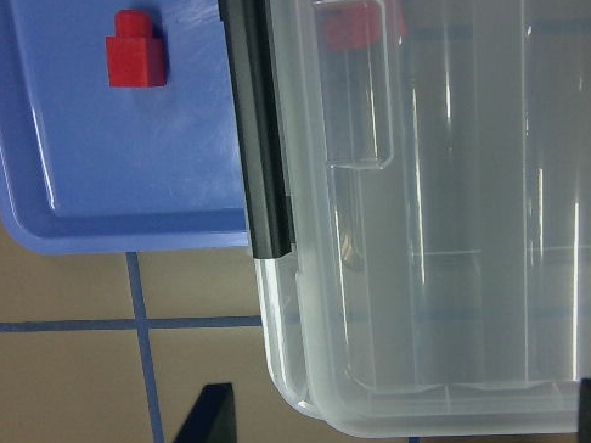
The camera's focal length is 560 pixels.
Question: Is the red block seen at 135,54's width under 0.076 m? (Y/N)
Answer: Y

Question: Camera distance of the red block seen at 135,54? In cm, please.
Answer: Its depth is about 42.0 cm.

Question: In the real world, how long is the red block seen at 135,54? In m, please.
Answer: It measures roughly 0.058 m.

